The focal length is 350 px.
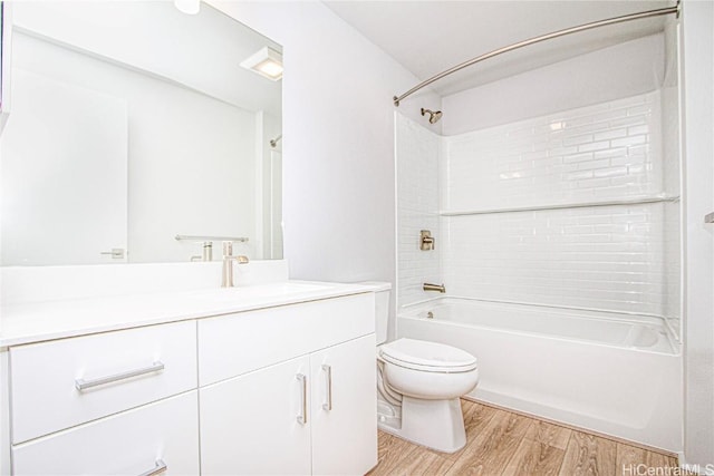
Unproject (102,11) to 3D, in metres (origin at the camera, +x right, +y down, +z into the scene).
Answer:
(-0.89, -0.79, 1.21)

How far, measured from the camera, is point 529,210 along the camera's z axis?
2732 millimetres

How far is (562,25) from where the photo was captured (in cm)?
220

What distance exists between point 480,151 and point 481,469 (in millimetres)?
2348

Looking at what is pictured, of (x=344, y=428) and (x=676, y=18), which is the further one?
(x=676, y=18)

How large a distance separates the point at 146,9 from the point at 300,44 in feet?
2.47

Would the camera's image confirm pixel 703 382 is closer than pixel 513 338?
Yes

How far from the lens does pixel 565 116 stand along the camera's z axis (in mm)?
2596

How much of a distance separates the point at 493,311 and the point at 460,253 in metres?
0.57

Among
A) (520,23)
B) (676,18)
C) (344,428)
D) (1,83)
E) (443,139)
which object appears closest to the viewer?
(1,83)

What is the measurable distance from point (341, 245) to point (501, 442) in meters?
1.31

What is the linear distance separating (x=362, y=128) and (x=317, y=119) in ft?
1.36

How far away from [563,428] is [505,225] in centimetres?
150

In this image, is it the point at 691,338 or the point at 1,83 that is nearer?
the point at 1,83

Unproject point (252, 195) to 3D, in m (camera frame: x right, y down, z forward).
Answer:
(-0.49, -0.20, 1.63)

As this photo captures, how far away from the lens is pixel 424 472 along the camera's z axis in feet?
4.98

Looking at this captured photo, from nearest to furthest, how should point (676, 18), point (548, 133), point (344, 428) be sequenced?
1. point (344, 428)
2. point (676, 18)
3. point (548, 133)

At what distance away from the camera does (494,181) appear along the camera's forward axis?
9.53 ft

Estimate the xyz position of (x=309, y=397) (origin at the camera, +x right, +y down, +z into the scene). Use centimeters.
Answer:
(-16, 54, 118)

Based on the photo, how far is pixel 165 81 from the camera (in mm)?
1374

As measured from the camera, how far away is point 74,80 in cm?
115

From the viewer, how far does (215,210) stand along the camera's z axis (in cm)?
150

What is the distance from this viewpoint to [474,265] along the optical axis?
2.99 metres
